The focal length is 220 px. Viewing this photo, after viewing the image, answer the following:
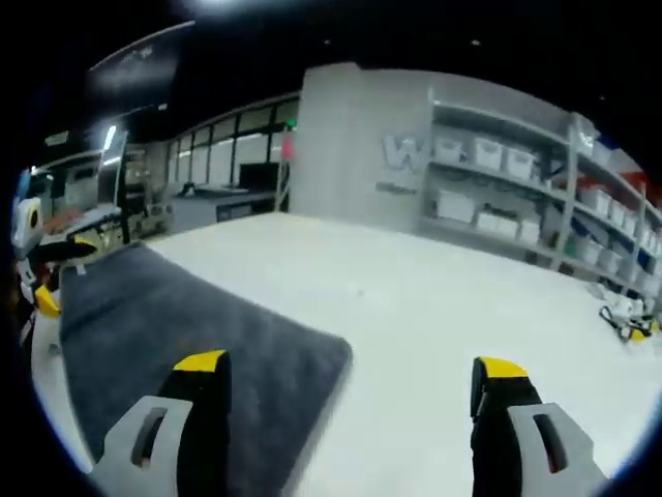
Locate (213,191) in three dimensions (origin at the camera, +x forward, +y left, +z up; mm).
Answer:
(2282, 1608, 843)

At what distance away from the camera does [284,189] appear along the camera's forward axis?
267.7 centimetres

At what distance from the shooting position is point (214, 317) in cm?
25.6

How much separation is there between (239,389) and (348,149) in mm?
2656

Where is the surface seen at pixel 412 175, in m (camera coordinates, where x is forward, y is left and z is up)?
(2.327, -0.783, 0.965)

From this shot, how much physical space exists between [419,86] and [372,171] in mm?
1303

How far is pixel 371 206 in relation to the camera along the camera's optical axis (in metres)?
2.600

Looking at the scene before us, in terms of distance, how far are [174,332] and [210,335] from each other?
55 millimetres

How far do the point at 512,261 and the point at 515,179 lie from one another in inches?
49.04

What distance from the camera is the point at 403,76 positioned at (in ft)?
6.427

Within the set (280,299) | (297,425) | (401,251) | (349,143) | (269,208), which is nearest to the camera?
(297,425)

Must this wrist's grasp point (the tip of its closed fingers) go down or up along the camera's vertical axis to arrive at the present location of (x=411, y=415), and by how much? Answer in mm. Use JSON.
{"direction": "down", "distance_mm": 89}

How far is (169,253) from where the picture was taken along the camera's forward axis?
449mm

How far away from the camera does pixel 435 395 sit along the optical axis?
182mm

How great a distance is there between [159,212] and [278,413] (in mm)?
3544

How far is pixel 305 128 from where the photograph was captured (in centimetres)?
246.1

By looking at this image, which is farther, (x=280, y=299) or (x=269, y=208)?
(x=269, y=208)

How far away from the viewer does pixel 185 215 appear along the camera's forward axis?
2.056 m

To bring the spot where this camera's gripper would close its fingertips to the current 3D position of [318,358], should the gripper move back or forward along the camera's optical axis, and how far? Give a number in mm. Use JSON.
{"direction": "forward", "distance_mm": 95}

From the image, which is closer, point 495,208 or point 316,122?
point 495,208

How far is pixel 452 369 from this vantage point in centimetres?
21.7

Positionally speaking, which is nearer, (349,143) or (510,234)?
(510,234)

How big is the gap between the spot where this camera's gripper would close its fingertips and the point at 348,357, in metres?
0.115

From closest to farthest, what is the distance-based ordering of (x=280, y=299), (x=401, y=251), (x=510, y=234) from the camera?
(x=280, y=299) → (x=401, y=251) → (x=510, y=234)

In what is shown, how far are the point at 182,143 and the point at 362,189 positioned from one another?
534.1 cm

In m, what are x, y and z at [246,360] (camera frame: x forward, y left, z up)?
(0.200, 0.103, -0.108)

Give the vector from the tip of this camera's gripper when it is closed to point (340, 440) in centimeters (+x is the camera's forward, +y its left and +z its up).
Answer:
(0.7, 1.4, -9.2)
